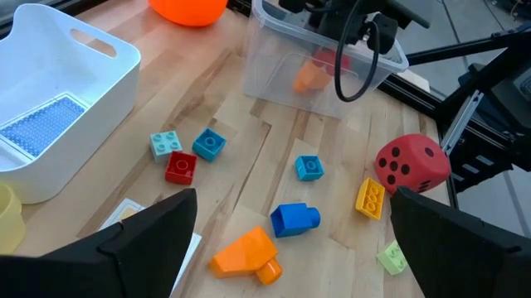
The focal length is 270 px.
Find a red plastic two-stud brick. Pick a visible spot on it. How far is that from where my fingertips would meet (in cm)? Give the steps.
Where the fingertips would meet: at (292, 198), depth ≈ 11.0 cm
Red plastic two-stud brick: at (179, 170), depth ≈ 31.7 cm
Ahead = object depth - fingertip depth = 31.7 - 11.0 = 20.7 cm
Right of the fingertips ≈ -11.4 cm
Down from the fingertips ≈ 0.2 cm
Distance = sqrt(ahead^2 + right^2 + down^2) = sqrt(20.7^2 + (-11.4)^2 + 0.2^2) = 23.6 cm
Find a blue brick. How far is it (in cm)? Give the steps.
Location: (295, 218)
Opposite edges: (271, 222), (319, 215)
Apparent span = sqrt((319 - 271)^2 + (222 - 215)^2) = 49 px
Real span ≈ 6.3 cm
Depth = focal length * real span / apparent span = 270 * 6.3 / 49 = 34.7 cm
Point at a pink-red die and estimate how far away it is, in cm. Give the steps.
Location: (411, 164)
Opposite edges: (398, 138), (424, 190)
Apparent span = sqrt((424 - 398)^2 + (190 - 138)^2) = 58 px
Real span ≈ 9.0 cm
Depth = focal length * real span / apparent span = 270 * 9.0 / 58 = 41.9 cm
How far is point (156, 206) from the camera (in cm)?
8.7
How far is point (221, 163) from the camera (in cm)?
36.8
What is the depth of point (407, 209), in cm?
9.2
